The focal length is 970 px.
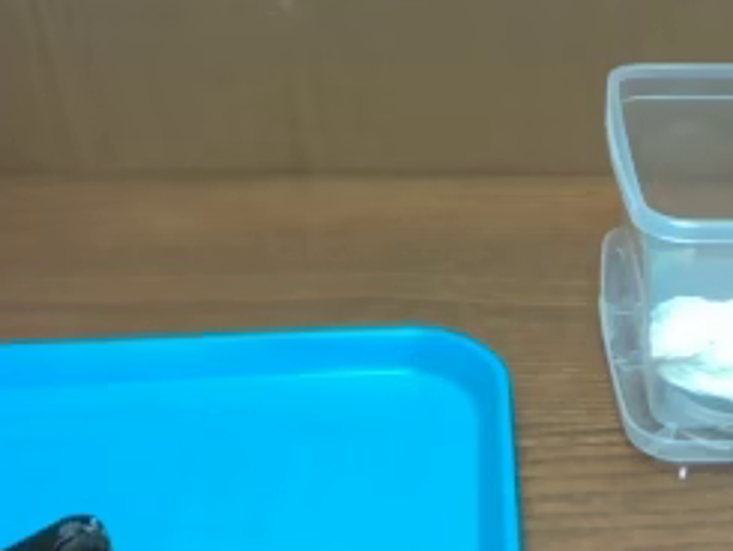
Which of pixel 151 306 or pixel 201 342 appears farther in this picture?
pixel 151 306

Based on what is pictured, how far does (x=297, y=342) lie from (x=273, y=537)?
10.8cm

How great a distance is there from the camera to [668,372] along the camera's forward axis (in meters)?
0.366

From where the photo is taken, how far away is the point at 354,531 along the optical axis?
36.2 centimetres

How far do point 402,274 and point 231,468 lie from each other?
0.167 m

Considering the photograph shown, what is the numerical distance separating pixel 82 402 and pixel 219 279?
11.4 centimetres

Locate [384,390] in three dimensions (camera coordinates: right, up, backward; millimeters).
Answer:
(9, -50, -435)

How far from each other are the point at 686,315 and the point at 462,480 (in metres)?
0.107

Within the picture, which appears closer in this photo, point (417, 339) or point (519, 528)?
point (519, 528)

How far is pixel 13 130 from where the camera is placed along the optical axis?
2.247 feet

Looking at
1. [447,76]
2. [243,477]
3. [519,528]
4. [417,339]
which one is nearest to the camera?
[519,528]

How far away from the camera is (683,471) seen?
1.212ft

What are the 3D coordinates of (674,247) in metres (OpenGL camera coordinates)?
(0.107, 0.010, -0.327)

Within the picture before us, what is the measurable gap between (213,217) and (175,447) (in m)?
0.224

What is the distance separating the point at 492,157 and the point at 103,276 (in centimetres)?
24.1

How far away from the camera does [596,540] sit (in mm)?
345

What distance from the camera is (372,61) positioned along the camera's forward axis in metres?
0.610

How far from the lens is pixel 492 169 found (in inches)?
24.93

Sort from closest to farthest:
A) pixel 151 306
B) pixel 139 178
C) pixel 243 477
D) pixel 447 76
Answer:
pixel 243 477 → pixel 151 306 → pixel 447 76 → pixel 139 178

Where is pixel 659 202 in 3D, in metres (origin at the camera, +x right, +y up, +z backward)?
(0.154, 0.039, -0.496)

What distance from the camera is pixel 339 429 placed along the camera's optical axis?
0.416m

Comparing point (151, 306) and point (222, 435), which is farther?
point (151, 306)

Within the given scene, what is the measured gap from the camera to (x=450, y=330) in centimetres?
43.9
